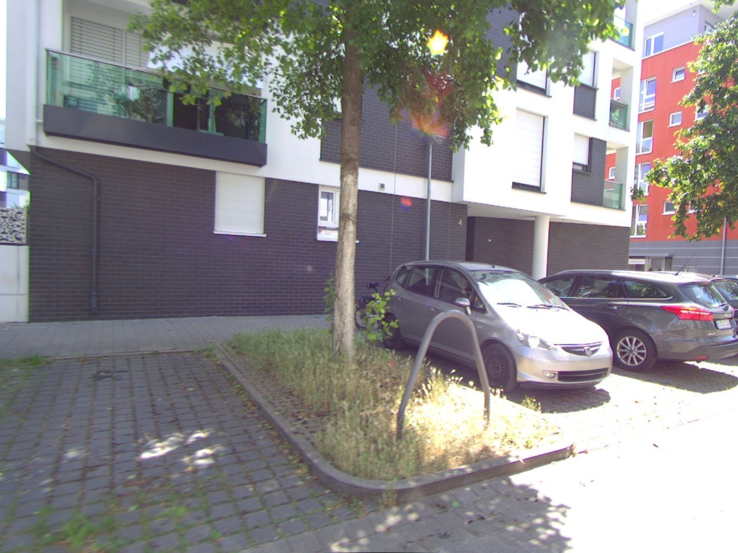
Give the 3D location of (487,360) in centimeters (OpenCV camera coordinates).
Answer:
(144, 98, 547)

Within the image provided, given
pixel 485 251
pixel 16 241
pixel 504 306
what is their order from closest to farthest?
pixel 504 306 → pixel 16 241 → pixel 485 251

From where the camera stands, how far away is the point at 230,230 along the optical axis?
9861 mm

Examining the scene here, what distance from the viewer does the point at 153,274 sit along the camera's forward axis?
9293mm

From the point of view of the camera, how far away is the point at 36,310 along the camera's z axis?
8389 mm

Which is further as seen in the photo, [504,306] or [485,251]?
[485,251]

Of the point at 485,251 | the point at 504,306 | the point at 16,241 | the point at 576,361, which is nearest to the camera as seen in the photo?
the point at 576,361

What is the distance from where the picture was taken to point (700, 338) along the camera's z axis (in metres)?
6.30

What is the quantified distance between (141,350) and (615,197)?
54.8 ft

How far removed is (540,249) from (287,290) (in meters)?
8.77

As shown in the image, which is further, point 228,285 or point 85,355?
point 228,285

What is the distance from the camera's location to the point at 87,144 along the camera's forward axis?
8560 millimetres

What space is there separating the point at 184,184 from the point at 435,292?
5821mm

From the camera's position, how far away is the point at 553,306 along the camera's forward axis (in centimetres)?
578

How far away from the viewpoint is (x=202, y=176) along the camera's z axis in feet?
31.4

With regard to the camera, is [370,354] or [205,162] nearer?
[370,354]

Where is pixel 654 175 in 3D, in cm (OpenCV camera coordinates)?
(749, -254, 1171)

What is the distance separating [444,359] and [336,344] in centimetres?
211

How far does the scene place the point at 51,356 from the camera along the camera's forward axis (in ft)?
19.2

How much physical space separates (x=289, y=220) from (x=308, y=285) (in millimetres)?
1521

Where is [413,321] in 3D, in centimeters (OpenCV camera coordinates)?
(68, 66, 688)

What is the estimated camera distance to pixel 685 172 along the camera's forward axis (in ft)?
39.2

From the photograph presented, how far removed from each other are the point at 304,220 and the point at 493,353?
6468 mm
